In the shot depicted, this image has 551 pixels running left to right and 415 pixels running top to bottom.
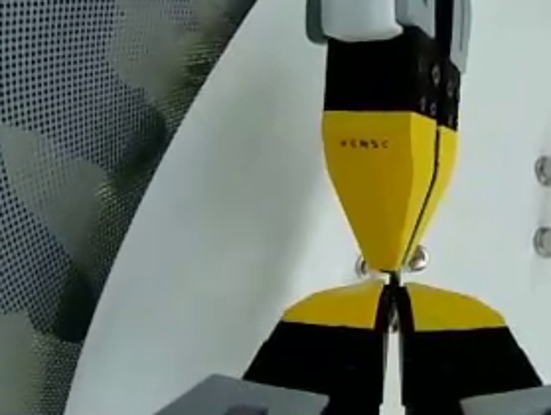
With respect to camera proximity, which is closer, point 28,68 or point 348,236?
point 28,68

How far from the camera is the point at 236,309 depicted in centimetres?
23.5

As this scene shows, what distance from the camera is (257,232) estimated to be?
247 mm

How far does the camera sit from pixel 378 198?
105mm

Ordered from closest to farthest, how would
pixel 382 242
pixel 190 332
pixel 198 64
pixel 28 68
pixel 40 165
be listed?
pixel 382 242 → pixel 28 68 → pixel 40 165 → pixel 190 332 → pixel 198 64

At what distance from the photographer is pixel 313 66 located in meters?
0.28

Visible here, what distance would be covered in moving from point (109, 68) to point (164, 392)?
18.2 centimetres

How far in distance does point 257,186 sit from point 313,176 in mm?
36

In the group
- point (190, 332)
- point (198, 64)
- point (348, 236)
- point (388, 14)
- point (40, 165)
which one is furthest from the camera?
point (198, 64)

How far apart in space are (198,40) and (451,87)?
0.658ft

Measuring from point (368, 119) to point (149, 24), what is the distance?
0.607ft

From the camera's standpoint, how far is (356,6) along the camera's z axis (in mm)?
87

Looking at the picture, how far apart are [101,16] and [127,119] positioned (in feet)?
0.22

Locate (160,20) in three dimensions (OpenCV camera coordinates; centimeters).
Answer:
(-7.6, -10.9, 23.5)

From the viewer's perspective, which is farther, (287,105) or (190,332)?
(287,105)

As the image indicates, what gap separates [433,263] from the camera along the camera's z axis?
10.23 inches

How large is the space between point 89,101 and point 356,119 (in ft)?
0.57

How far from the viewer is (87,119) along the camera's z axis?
8.69 inches

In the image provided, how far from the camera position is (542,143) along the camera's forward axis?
0.30 metres

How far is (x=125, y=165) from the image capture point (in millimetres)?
261

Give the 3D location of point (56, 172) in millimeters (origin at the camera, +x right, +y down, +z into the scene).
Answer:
(-125, -12, 215)

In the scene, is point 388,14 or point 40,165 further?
point 40,165

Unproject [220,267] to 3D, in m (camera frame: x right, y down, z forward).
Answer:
(-0.032, 0.035, 0.239)
